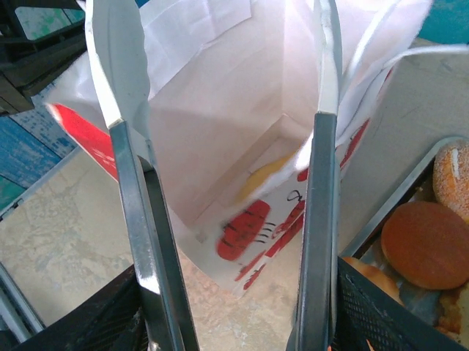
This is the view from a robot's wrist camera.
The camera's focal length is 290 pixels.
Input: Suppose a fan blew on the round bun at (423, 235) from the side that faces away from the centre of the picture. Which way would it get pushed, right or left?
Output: Left
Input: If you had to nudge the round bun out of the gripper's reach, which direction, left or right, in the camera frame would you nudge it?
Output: Right
